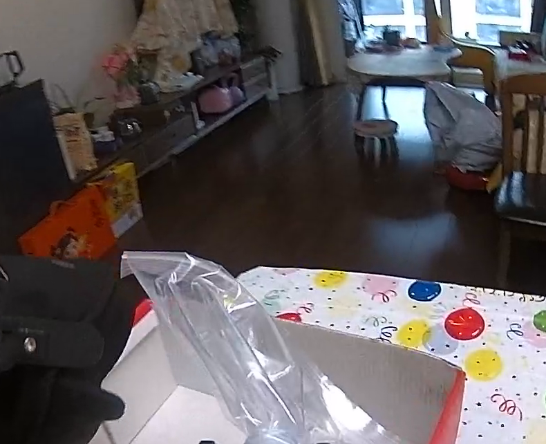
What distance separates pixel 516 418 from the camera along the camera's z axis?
15.32 inches

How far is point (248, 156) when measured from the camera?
3.31 meters

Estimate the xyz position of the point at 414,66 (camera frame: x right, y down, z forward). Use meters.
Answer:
(0.899, -1.042, 3.175)

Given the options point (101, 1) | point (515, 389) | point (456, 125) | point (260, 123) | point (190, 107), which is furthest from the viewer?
point (260, 123)

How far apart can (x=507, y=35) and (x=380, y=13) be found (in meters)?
1.26

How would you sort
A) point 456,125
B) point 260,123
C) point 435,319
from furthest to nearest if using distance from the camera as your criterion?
point 260,123 → point 456,125 → point 435,319

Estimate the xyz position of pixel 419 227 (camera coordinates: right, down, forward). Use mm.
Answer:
(636, 8, 2193)

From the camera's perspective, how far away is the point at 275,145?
341.0 centimetres

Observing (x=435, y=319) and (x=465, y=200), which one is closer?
(x=435, y=319)

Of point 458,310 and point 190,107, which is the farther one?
point 190,107

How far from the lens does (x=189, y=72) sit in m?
3.60

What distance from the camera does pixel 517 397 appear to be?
40.9 cm

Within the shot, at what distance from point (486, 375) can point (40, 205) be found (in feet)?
7.00

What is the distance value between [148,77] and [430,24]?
2545mm

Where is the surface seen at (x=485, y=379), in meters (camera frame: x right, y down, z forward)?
(0.200, 0.139, 0.437)

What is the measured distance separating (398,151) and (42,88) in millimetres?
1995

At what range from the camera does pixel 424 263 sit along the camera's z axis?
1.94 metres

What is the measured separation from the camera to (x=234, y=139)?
368.6 cm

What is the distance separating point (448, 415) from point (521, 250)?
1.72 metres

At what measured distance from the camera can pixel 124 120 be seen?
2936 millimetres

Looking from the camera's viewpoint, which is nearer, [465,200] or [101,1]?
[465,200]

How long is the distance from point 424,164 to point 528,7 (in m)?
2.61

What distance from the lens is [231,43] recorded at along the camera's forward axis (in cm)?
405.2
